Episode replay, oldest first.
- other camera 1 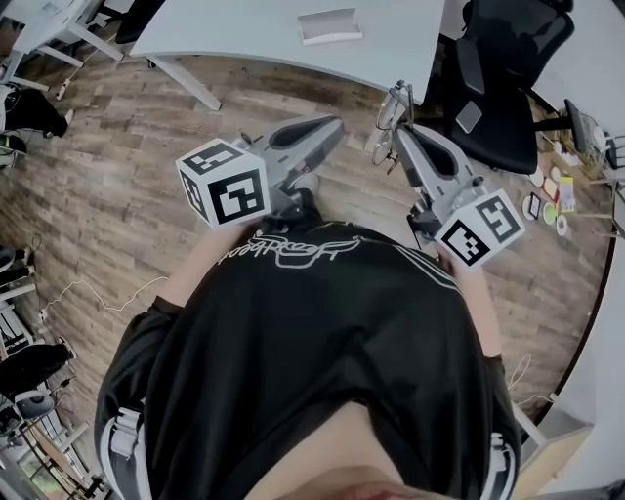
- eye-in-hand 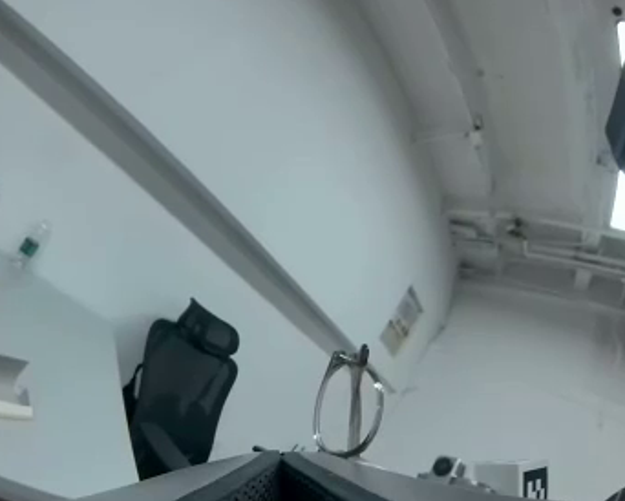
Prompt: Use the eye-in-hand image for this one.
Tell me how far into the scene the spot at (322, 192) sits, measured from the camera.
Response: 155 cm.

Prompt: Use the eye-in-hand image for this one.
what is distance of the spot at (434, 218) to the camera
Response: 243 cm.

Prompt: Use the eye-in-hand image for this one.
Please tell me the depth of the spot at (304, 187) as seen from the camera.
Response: 147 cm.

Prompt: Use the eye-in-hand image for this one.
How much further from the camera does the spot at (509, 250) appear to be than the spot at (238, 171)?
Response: 127 cm.

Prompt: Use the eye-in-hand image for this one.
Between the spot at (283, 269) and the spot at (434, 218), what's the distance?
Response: 162 cm.

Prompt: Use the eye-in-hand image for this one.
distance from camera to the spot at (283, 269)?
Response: 142 cm.

